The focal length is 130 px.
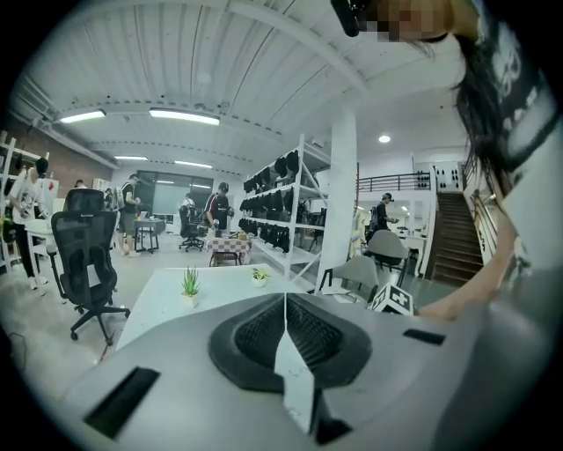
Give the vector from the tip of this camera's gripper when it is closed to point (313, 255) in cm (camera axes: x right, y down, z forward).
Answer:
(42.6, 34.7, 169.8)

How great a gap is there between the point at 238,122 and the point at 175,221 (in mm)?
4302

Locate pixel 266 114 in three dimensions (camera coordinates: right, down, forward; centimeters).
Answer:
(-28.4, -202.4, 198.0)

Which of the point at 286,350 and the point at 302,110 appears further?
the point at 302,110

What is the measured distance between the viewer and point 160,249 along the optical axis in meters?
2.596

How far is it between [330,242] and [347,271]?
37.9cm

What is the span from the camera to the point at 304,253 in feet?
6.163

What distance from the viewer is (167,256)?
2.318 meters

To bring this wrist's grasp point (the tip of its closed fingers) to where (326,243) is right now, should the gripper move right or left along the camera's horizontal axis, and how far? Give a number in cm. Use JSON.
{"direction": "right", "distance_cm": 51.1}

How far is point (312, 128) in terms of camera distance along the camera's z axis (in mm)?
2237

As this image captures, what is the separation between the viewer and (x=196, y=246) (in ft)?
10.882

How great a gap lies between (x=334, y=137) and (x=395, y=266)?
1.723m

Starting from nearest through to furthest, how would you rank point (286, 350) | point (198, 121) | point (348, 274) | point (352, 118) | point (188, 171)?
1. point (286, 350)
2. point (348, 274)
3. point (352, 118)
4. point (198, 121)
5. point (188, 171)

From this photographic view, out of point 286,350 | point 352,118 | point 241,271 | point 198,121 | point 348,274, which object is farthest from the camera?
point 198,121

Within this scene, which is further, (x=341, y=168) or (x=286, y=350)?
(x=341, y=168)

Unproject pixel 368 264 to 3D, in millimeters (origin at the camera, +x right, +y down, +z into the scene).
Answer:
(843, 378, 1152)

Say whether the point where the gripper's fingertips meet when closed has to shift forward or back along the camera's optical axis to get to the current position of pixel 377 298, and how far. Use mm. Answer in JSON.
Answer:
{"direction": "forward", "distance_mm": 119}

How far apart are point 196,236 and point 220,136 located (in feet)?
8.610

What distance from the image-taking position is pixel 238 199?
4884mm

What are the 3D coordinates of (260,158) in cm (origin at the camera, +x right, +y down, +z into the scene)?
(-69.1, -214.1, 390.7)

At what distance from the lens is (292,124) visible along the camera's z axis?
7.247 ft

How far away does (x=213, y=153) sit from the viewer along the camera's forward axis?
11.763 ft

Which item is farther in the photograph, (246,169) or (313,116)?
(246,169)

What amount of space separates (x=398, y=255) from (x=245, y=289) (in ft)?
4.918

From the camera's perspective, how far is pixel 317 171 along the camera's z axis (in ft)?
6.270

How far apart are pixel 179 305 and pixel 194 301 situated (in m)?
0.063

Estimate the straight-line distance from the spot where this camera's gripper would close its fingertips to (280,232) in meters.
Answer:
1.360
